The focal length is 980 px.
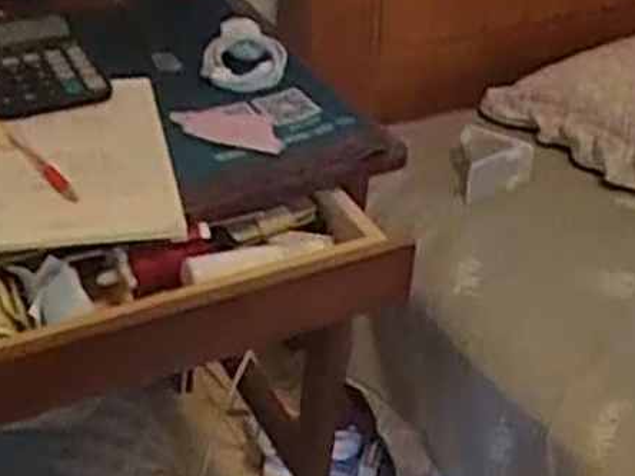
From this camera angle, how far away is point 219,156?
84.4 centimetres

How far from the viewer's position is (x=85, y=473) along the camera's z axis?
1382 mm

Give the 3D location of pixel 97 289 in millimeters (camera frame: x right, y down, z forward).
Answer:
(-176, 41, 788)

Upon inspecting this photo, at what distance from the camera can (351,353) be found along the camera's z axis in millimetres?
1211

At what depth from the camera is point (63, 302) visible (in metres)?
0.749

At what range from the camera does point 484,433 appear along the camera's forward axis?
1100 mm

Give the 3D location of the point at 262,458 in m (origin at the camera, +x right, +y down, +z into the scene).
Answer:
(-0.079, 0.317, 1.409)

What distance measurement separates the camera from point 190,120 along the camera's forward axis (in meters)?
0.858

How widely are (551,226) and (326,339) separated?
32.2 centimetres

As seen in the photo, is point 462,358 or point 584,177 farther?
point 584,177

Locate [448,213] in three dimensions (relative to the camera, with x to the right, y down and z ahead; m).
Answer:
(0.160, -0.030, 1.196)

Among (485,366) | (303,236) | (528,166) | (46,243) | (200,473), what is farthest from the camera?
(200,473)

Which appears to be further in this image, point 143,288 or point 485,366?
point 485,366

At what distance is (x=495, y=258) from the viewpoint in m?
1.196

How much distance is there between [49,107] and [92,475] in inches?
27.72

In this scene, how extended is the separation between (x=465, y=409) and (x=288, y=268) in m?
0.391

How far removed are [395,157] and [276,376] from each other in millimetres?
500

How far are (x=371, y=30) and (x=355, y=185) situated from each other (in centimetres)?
83.8

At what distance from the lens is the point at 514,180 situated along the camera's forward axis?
4.150 ft

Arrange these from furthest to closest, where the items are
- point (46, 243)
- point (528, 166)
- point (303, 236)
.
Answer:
point (528, 166)
point (303, 236)
point (46, 243)

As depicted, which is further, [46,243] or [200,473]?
[200,473]

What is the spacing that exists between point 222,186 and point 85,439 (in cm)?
66.3

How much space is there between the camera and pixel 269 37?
93.1cm
